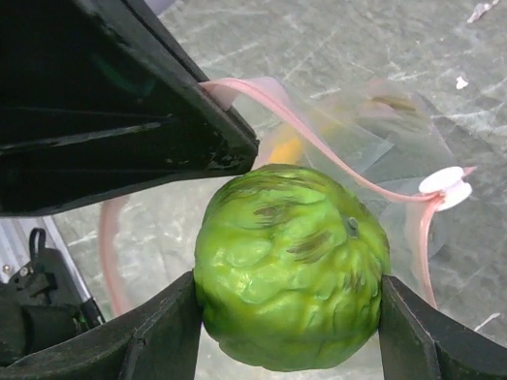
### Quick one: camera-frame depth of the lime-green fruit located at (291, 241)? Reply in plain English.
About 122 millimeters.

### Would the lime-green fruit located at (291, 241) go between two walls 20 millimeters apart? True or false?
false

